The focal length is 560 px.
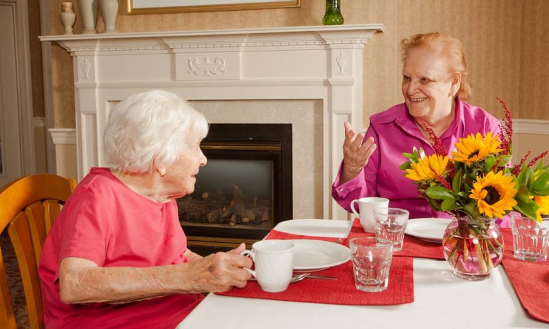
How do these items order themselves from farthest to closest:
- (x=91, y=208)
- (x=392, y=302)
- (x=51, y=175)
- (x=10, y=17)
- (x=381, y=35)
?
(x=10, y=17)
(x=381, y=35)
(x=51, y=175)
(x=91, y=208)
(x=392, y=302)

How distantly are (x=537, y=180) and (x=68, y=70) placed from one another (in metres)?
3.50

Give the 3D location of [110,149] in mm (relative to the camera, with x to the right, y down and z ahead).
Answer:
(-378, -35, 1287)

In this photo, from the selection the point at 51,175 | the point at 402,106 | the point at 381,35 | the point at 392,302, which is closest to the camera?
the point at 392,302

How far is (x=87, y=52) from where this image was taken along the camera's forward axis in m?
3.68

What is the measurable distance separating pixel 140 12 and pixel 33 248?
8.43 feet

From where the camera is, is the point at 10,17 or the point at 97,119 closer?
the point at 97,119

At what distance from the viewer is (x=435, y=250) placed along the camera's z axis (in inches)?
51.3

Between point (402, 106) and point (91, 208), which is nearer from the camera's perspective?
point (91, 208)

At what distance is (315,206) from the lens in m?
3.44

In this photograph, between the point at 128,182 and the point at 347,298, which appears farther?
the point at 128,182

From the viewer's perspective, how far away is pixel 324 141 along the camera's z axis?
334 centimetres

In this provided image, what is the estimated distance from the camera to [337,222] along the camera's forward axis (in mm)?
1619

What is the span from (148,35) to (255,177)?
112cm

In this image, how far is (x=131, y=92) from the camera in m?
3.68

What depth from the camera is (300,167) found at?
11.3 ft

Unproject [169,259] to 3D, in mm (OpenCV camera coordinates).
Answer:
(-257, 234, 1365)

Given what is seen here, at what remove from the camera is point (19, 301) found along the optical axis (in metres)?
2.99

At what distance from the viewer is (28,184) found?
1389mm

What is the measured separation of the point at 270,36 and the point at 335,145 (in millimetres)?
759

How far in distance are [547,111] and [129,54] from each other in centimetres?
282

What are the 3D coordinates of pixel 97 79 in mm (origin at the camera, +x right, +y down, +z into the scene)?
(-1172, -563, 3708)

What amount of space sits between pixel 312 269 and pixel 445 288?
0.26 m
